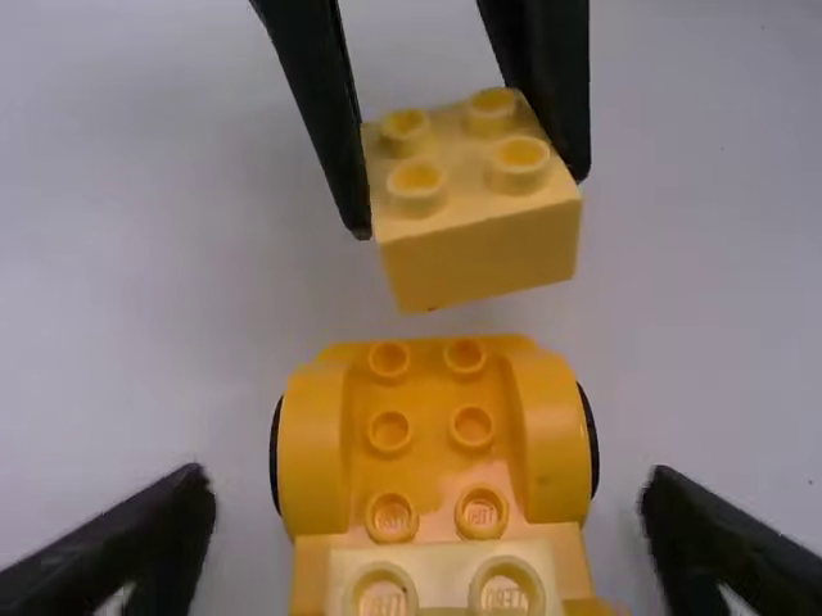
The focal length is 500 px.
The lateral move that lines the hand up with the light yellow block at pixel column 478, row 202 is 0.3 inches to the right.
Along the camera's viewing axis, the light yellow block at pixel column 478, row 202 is 3.1 inches out.
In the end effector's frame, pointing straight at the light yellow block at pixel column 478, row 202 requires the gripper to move up.
